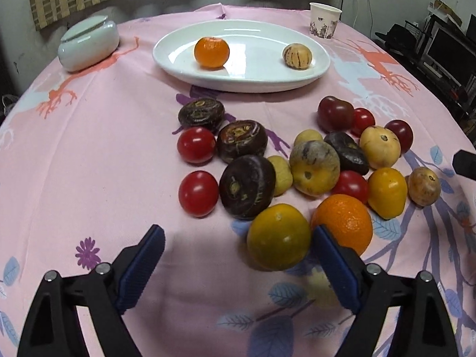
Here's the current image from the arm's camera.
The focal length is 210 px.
[request] How much is the width of the yellow-green citrus (centimeters)? Leave out the unit.
[reply] 3.8
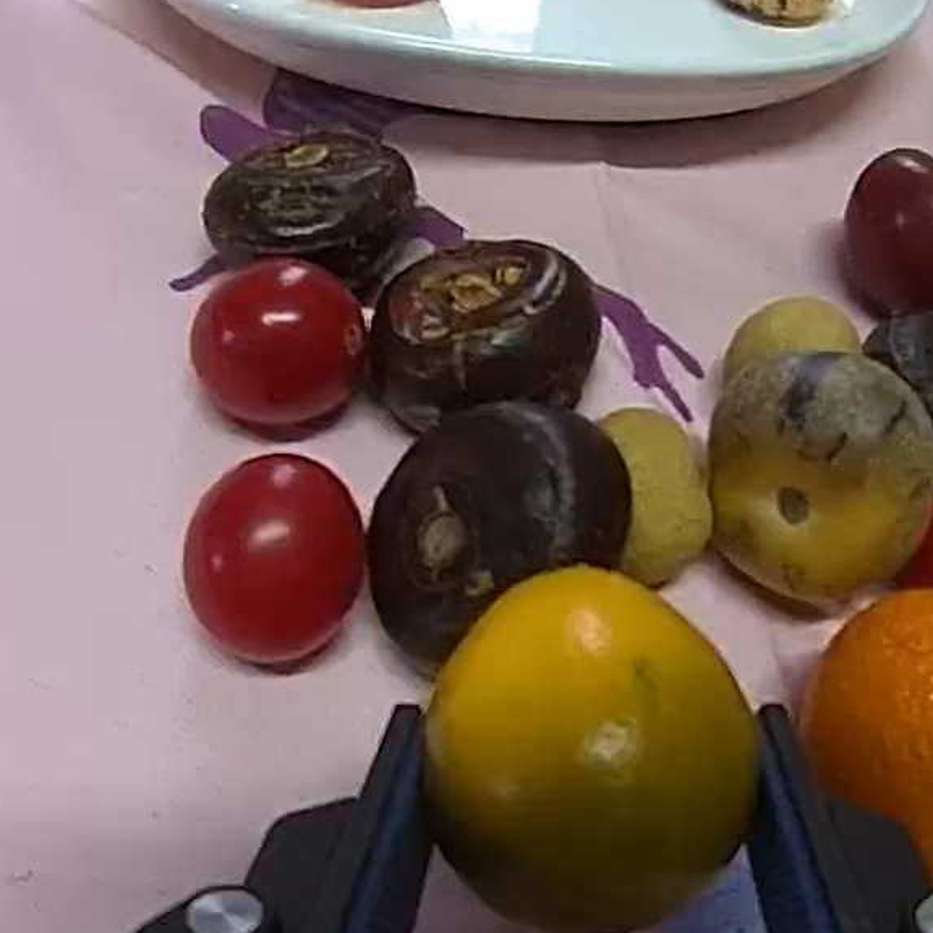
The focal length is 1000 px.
[request] How much is the width of the yellow-orange fruit (centimeters)? Leave out the unit.
[reply] 3.9
